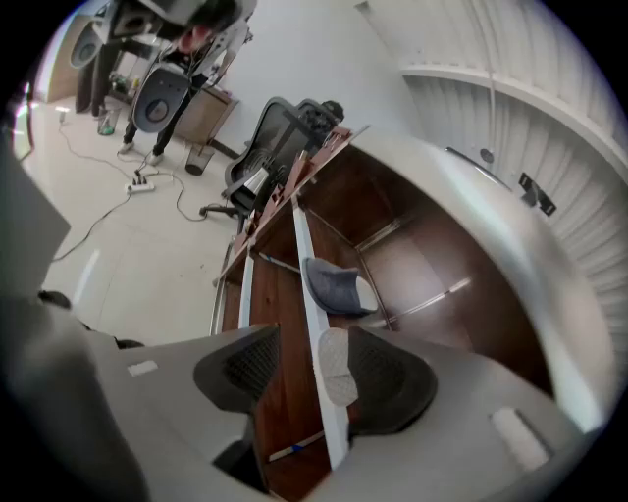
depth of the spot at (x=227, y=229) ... 110.4 cm
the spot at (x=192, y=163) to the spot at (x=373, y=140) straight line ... 168.4 cm
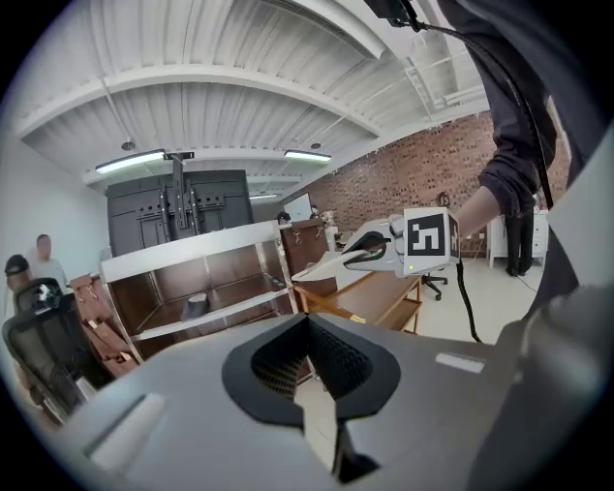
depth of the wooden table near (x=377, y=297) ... 62.7 cm
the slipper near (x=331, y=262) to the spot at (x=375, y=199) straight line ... 347.0 cm
